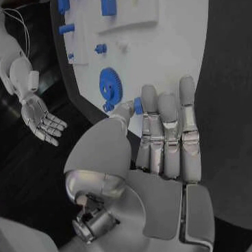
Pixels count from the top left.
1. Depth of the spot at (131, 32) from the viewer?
About 9.9 centimeters.
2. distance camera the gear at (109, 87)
About 16.3 centimeters.
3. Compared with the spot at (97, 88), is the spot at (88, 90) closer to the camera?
No.
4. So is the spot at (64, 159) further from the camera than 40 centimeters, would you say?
Yes.
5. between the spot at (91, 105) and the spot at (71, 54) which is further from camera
The spot at (91, 105).
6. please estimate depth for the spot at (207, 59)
About 6.1 centimeters.
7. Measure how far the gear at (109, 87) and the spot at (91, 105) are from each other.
About 20.0 centimeters.
